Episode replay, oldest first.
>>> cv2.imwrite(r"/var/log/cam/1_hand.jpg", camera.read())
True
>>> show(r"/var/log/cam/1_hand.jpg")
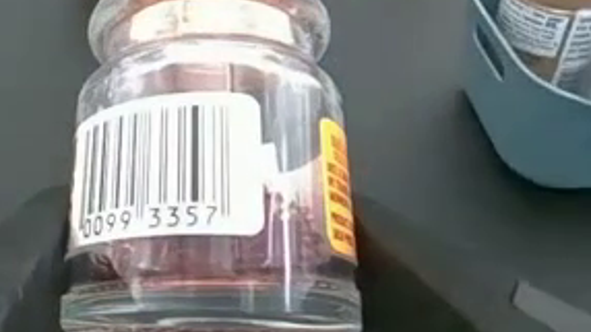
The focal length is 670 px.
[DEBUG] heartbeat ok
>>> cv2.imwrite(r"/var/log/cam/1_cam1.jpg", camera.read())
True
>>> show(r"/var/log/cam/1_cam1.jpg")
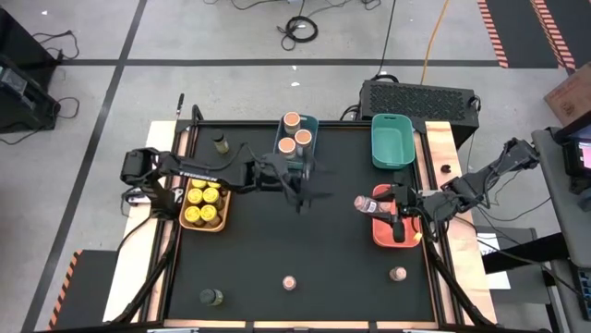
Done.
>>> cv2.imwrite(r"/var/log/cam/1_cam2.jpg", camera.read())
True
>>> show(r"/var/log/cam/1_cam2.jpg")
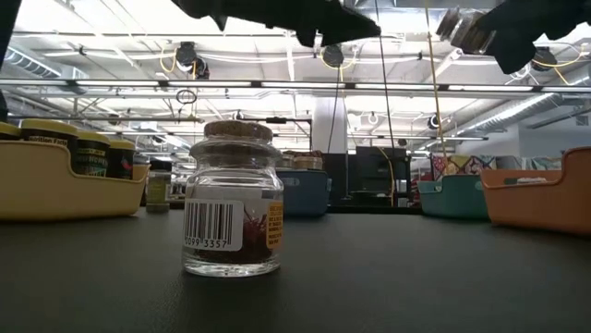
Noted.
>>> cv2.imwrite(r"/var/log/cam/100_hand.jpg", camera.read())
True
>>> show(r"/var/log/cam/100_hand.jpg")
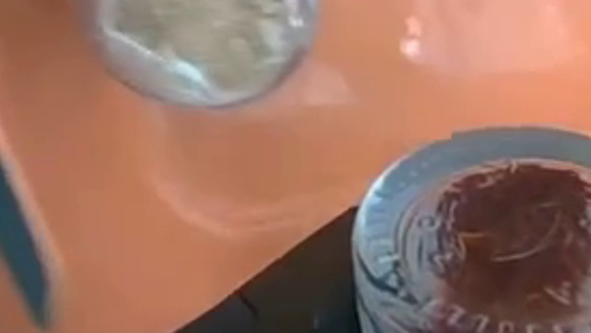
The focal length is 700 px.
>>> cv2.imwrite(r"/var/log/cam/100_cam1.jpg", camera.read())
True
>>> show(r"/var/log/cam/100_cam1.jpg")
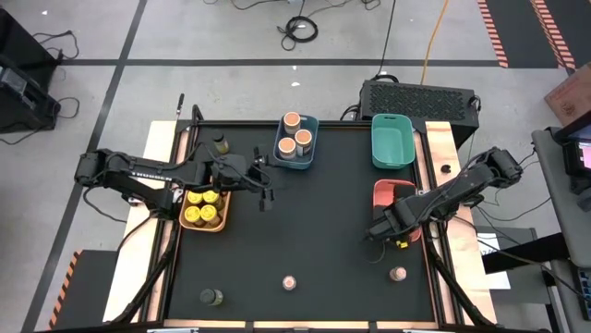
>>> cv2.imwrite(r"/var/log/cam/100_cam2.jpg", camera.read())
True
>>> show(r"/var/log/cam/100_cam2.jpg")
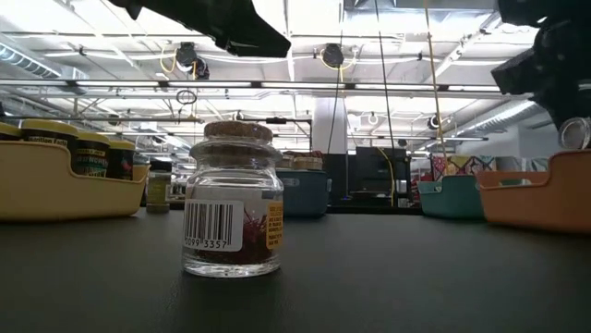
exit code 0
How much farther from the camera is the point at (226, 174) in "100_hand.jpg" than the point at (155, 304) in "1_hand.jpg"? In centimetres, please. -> 10.8
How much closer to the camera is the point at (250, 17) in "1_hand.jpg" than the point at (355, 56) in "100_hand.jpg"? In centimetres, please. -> 8.0
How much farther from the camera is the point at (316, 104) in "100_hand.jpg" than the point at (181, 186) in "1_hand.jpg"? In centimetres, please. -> 9.8
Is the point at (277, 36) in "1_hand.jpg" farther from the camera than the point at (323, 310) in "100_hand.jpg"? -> yep
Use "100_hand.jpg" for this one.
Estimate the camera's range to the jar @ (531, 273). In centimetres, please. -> 7.6
